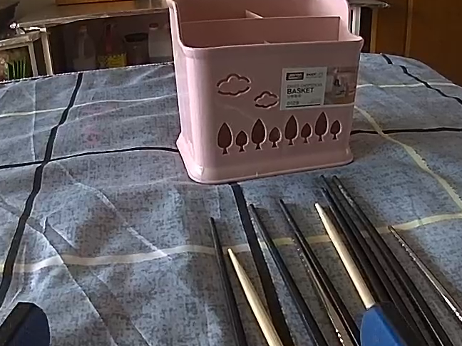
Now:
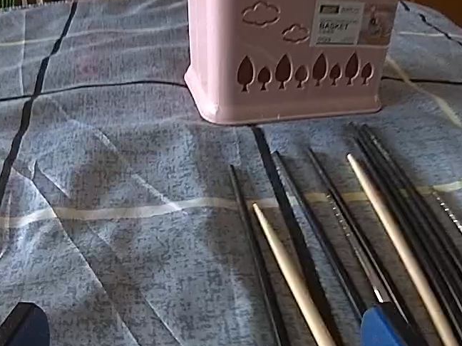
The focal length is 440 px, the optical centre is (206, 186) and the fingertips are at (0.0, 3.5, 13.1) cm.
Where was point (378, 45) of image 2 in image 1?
[344, 104]
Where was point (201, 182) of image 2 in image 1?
[185, 233]
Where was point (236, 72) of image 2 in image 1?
[216, 138]
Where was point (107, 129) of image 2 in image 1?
[107, 190]
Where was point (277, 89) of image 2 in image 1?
[254, 150]
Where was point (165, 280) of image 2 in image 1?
[151, 311]
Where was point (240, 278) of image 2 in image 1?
[213, 308]
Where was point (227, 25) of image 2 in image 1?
[205, 98]
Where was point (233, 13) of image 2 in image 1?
[209, 86]
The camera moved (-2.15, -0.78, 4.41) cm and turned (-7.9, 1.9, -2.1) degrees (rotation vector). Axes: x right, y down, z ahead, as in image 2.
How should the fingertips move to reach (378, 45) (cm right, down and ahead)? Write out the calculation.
Match in image 1: (344, 104)
Lens distortion: too large to triangulate
Depth ≈ 30.0 cm
Right of the camera ≈ 12.9 cm
Down from the camera ≈ -10.6 cm
Offset = (right, down, depth) - fingertips = (12.9, -10.6, 30.0) - (0.0, 3.5, 13.1) = (12.9, -14.1, 16.9) cm
Between the fingers? no
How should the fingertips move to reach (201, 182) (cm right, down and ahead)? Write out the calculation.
Match in image 1: (185, 233)
Lens distortion: small
Without the rotation = (185, 233) rotated by (7.9, -1.9, 2.1) degrees = (170, 171)
Disparity in x = 170 - 201 = -31 px
Pixels from centre = 170 - 206 = -36 px
Depth = (focal length × move right - pixels from centre × move ahead) / disparity = (440 × (-2.15) - (-36) × 4.41) / (-31) = (-946 - (-158.76)) / (-31) = -787.24 / (-31) = 25.4 cm
Right of the camera = (x - centre x) × depth / focal length = (201 - 206) × 25.4 / 440 = -0.3 cm
Down from the camera = (y - centre y) × depth / focal length = (182 - 186) × 25.4 / 440 = -0.2 cm
Offset = (right, down, depth) - fingertips = (-0.3, -0.2, 25.4) - (0.0, 3.5, 13.1) = (-0.3, -3.7, 12.3) cm
Between the fingers? no
